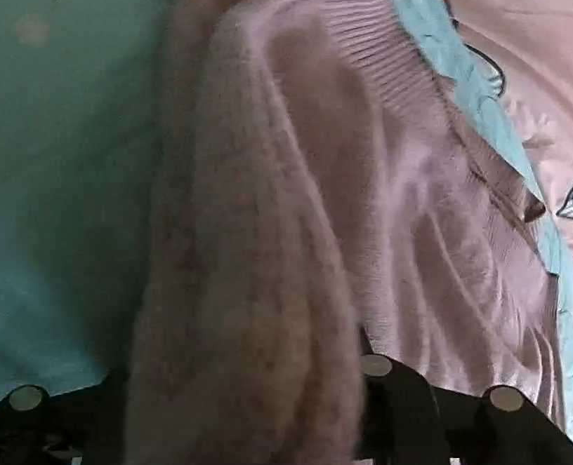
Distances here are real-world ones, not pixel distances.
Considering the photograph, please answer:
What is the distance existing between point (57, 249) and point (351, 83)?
0.517 ft

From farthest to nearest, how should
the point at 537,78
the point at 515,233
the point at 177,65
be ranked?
the point at 537,78 > the point at 515,233 > the point at 177,65

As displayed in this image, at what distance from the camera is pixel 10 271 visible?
100mm

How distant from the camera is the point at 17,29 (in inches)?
4.49

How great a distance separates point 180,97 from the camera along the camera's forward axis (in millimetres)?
150

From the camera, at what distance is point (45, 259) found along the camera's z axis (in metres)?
0.11

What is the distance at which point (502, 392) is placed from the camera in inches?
3.01

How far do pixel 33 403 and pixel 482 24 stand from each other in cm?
48.5

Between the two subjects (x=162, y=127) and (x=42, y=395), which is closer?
(x=42, y=395)

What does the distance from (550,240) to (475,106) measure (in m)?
0.24

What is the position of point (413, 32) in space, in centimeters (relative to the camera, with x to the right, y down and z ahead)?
(10.8, -16.2, 32.1)

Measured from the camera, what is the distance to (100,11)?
0.463ft

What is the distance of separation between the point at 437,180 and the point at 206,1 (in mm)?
169

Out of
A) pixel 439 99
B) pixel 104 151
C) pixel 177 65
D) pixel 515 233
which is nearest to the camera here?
pixel 104 151

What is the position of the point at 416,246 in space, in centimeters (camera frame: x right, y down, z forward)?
(6.8, 0.8, 22.1)

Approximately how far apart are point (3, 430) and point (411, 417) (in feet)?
0.24

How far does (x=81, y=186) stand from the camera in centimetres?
12.3

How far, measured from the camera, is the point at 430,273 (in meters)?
0.22

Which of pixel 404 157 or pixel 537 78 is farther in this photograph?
pixel 537 78

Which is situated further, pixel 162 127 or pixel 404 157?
pixel 404 157

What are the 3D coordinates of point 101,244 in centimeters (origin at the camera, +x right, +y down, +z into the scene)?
(-5.6, 0.5, 12.3)

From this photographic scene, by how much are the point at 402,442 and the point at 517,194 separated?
0.33 metres

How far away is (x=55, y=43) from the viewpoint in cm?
12.5
